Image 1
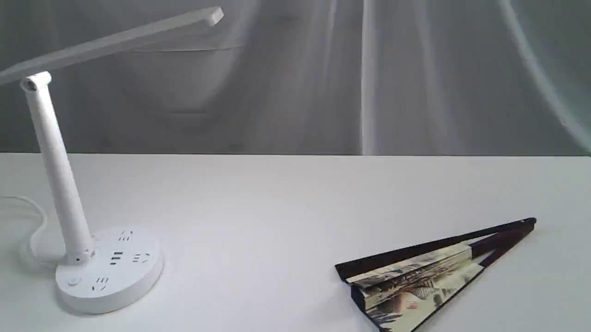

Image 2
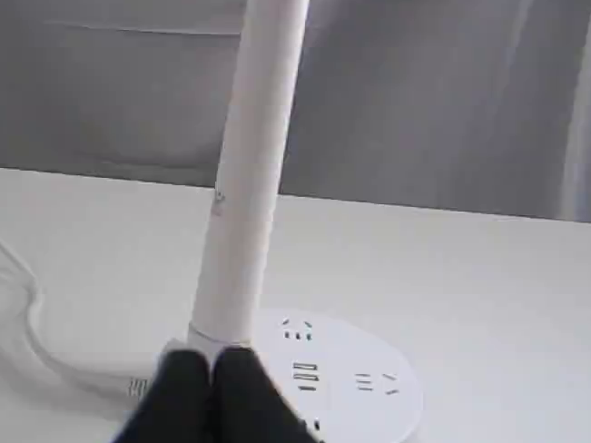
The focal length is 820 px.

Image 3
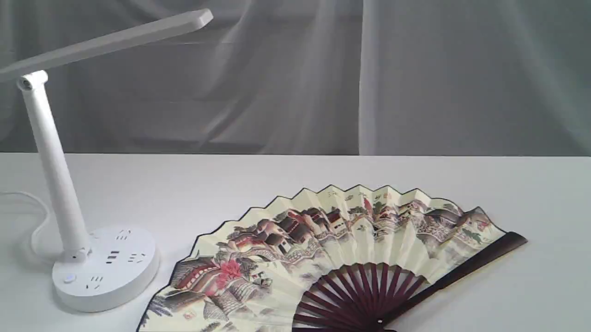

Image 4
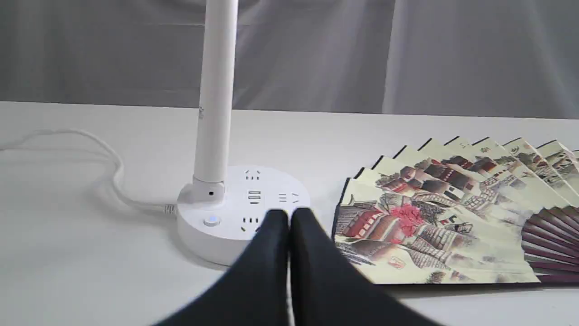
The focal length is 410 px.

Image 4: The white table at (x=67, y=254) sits 0.400 m from the camera.
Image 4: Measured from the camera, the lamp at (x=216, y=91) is 0.382 m away.
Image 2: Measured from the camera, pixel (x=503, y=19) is 1.261 m away.
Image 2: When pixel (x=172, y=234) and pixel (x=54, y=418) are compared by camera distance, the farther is pixel (x=172, y=234).
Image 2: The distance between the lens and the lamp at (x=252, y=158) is 0.391 m.
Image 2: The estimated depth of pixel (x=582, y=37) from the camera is 1.281 m.
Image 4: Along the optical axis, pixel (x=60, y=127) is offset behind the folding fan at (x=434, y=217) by 0.178 m.
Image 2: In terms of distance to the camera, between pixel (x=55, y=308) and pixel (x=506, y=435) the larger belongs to pixel (x=55, y=308).
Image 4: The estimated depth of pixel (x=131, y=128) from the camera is 0.666 m.
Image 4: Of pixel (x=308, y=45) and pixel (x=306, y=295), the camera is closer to pixel (x=306, y=295).
